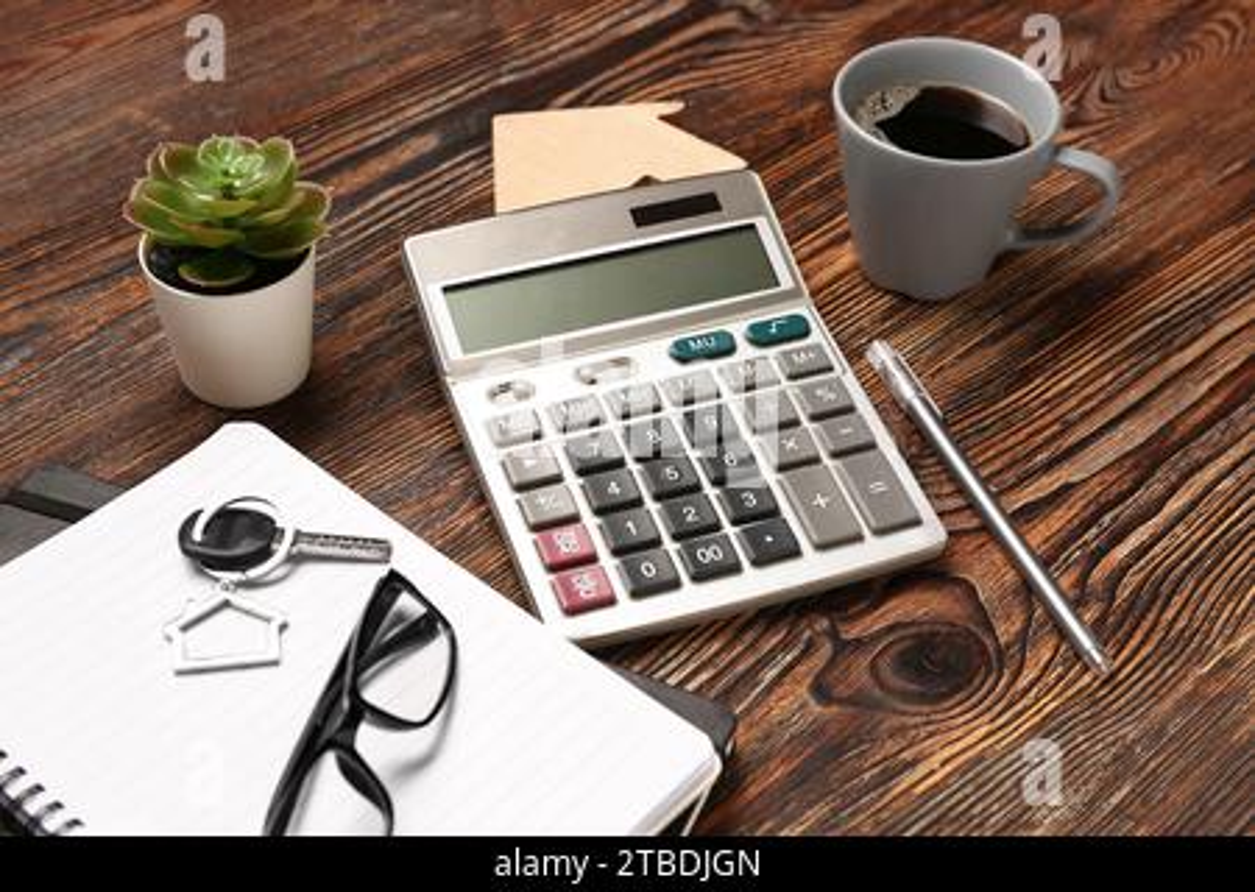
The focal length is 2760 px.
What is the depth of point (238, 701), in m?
0.850
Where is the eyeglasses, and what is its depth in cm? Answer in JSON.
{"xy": [369, 695], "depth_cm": 85.4}
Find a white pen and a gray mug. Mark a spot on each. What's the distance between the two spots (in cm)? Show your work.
White pen: pixel (983, 500), depth ≈ 94.2 cm
Gray mug: pixel (944, 193), depth ≈ 98.2 cm
Offset in the image plane ≈ 10.9 cm
Depth offset = 98.2 − 94.2 = 4.0 cm
Straight-line distance = √(offset in the image plane² + depth offset²) = √(10.9² + 4.0²) = 11.6 cm
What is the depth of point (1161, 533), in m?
0.945
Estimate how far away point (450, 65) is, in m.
1.119
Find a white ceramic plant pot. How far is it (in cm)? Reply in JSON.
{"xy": [238, 335], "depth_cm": 93.3}
